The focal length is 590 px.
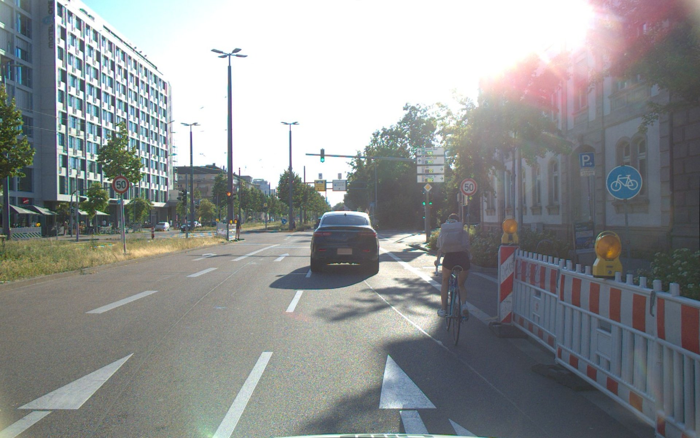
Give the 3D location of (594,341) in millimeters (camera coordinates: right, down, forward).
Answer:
(2131, 1072, 5257)

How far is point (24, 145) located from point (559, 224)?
2128 cm

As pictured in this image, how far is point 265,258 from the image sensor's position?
22.8 meters

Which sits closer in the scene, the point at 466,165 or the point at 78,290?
the point at 78,290

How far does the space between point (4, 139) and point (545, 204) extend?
2247 cm

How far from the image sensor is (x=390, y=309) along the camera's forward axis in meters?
10.2

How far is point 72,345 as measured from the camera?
7.13 metres

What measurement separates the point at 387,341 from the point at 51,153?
83.4 meters

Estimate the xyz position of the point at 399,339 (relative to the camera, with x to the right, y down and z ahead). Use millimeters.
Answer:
(574, 1533, 7639)

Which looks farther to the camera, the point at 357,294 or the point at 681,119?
the point at 681,119

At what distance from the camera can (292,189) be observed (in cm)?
7590

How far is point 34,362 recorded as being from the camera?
6264mm

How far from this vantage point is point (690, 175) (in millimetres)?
16319

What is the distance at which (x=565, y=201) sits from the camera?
25.6m

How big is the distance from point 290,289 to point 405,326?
5.02 m

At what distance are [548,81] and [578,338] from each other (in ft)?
46.9

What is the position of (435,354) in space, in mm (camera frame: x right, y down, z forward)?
(914, 1521, 6772)

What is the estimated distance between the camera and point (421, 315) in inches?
374

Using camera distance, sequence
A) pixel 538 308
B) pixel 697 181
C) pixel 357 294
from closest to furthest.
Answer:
pixel 538 308
pixel 357 294
pixel 697 181

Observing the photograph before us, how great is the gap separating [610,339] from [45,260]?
608 inches

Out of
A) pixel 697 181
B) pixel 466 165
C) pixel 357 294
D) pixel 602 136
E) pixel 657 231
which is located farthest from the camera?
pixel 466 165

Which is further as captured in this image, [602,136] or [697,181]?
[602,136]

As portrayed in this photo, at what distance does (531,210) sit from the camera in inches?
1199
